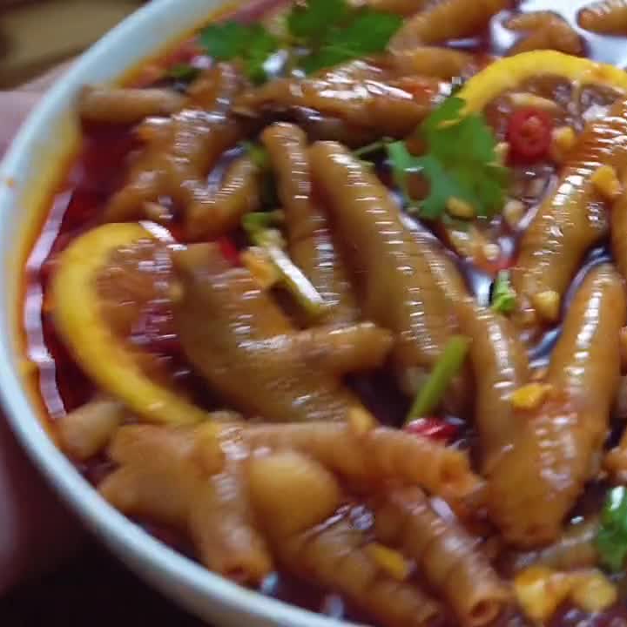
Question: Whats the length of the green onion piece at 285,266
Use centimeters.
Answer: The physical length of the green onion piece at 285,266 comes to roughly 2.7 cm.

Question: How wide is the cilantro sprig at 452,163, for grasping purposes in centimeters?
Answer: From the image, the width of the cilantro sprig at 452,163 is estimated at 2.6 cm.

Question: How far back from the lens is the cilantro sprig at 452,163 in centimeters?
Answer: The picture puts the cilantro sprig at 452,163 at a depth of 37.2 cm.

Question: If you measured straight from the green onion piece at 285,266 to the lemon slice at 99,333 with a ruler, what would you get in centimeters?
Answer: The distance of the green onion piece at 285,266 from the lemon slice at 99,333 is about 4.2 cm.

